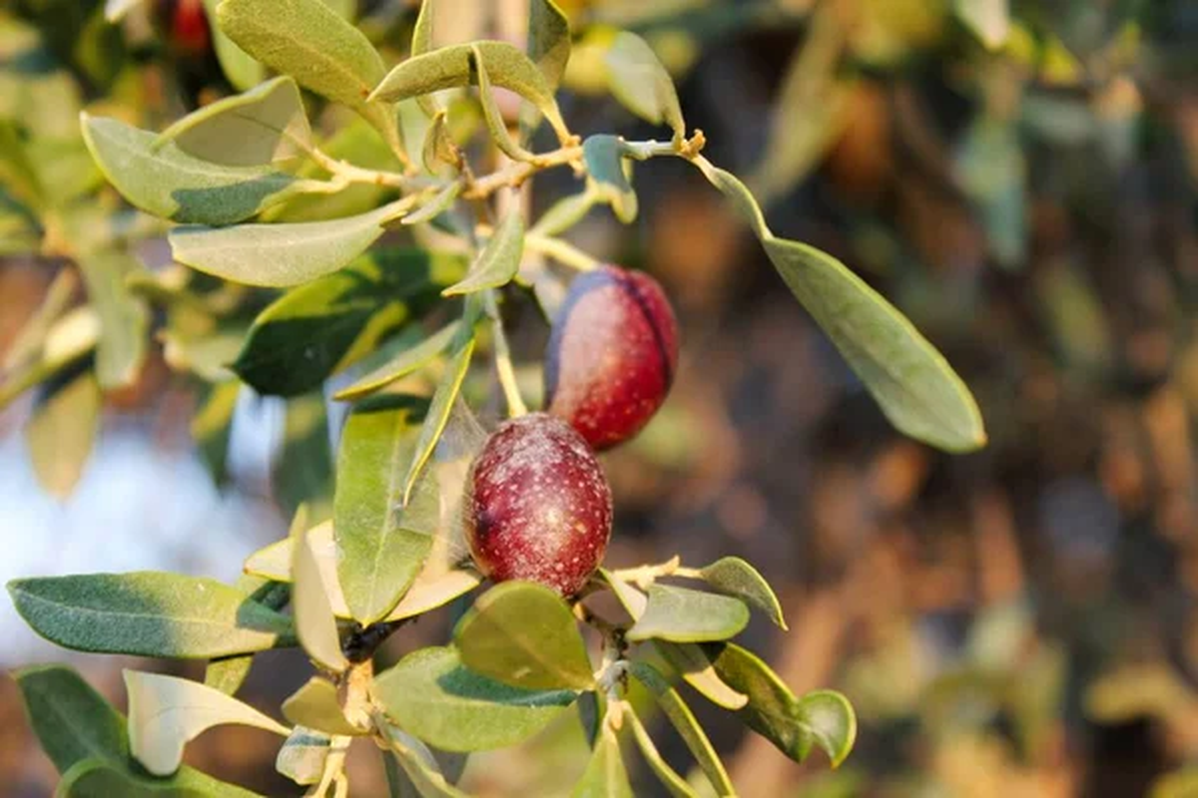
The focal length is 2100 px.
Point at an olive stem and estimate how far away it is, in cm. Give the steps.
Location: (504, 358)
Opposite edges: (488, 290), (518, 415)
Size in pixels = √((518 - 488)² + (415 - 290)²) = 129 px
Physical size ≈ 1.6 cm
Depth = focal length · physical size / size in pixels = 2100 · 1.6 / 129 = 26.0 cm
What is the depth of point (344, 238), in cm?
24.8
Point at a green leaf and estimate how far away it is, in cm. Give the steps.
Location: (869, 336)
Opposite edges: (699, 158), (977, 447)
Size in pixels = √((977 - 699)² + (447 - 158)²) = 401 px
Physical size ≈ 4.4 cm
Depth = focal length · physical size / size in pixels = 2100 · 4.4 / 401 = 23.0 cm
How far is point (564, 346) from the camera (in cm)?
27.3
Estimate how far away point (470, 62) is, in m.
0.235
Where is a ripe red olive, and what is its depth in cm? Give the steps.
Location: (611, 354)
Opposite edges: (596, 449), (625, 272)
Size in pixels = √((625 - 596)² + (449 - 272)²) = 179 px
Physical size ≈ 2.3 cm
Depth = focal length · physical size / size in pixels = 2100 · 2.3 / 179 = 27.0 cm
